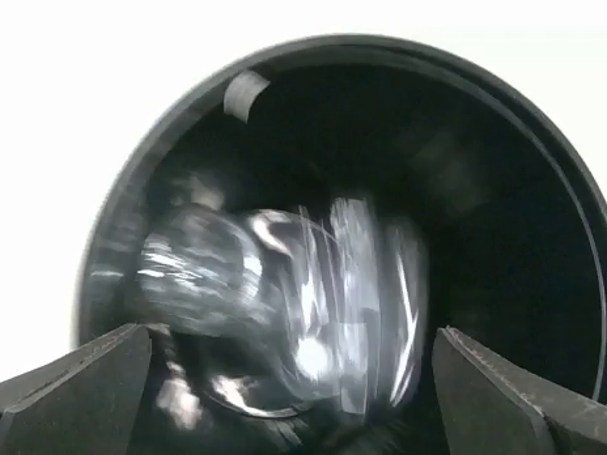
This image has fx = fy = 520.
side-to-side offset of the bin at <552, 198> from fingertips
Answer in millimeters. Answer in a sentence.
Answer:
The lateral offset of the bin at <552, 198> from the gripper fingertips is 122 mm to the right.
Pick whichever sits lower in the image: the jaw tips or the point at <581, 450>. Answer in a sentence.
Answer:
The point at <581, 450> is lower in the image.
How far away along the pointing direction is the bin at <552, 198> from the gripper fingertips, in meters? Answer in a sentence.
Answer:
Only counting the approach direction, the bin at <552, 198> is forward of the fingertip plane by 0.105 m.
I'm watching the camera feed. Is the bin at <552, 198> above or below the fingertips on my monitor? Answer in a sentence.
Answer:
In the frame, the bin at <552, 198> is above the fingertips.
